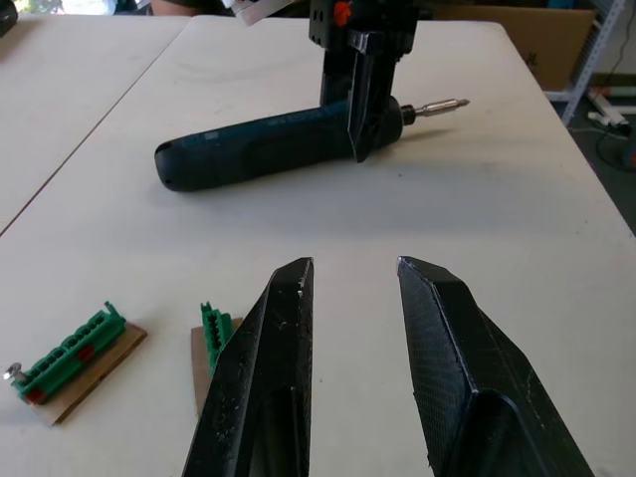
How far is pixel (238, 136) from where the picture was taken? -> 10.3 inches
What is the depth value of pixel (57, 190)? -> 10.7 inches
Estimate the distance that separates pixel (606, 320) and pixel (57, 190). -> 13.6 inches
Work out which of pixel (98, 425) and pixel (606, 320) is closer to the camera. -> pixel (98, 425)
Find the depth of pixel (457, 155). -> 11.8 inches
